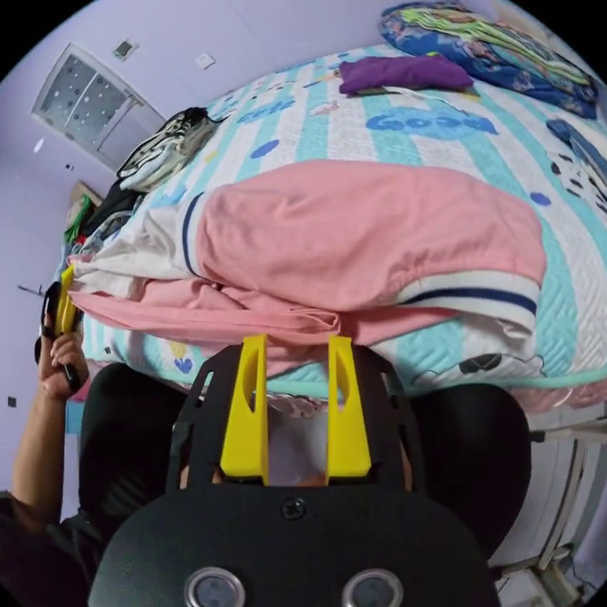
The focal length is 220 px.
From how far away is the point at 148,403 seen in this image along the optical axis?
1.007 ft

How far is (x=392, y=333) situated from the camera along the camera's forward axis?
15.9cm

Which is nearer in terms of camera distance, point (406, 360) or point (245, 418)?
point (245, 418)

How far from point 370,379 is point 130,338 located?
1.323 ft

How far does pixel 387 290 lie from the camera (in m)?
0.127

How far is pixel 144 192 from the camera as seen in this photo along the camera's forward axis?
602mm

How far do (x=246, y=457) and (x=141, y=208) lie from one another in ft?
2.607

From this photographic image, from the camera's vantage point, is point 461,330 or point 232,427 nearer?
point 232,427

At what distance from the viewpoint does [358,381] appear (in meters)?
0.084

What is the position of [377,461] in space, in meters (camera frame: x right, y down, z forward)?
(0.023, 0.047, 0.054)

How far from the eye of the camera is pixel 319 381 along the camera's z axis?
19.0 cm

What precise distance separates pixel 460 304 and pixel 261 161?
370mm

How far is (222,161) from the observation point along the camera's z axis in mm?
420

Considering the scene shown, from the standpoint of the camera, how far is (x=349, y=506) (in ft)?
0.124

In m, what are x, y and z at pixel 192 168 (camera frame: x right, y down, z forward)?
(-0.288, -0.371, 0.499)

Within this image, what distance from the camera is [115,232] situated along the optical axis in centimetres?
60.8

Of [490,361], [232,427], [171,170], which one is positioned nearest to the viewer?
[232,427]

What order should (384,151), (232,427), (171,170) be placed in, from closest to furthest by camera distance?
(232,427) < (384,151) < (171,170)

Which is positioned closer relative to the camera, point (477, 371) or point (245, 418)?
point (245, 418)

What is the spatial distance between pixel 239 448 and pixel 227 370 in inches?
1.48

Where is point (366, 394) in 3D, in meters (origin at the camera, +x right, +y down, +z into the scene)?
(0.024, 0.034, 0.078)

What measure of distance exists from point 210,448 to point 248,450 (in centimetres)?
1.3

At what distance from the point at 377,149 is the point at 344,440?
31.8cm
